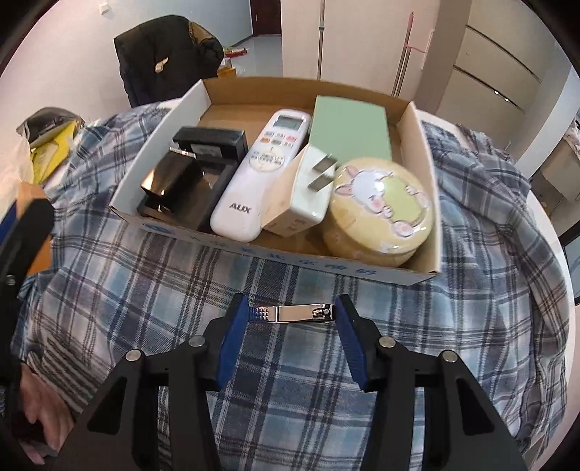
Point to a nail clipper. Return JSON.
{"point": [292, 313]}
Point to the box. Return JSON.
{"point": [417, 275]}
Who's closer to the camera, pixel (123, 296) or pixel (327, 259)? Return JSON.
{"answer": "pixel (327, 259)"}
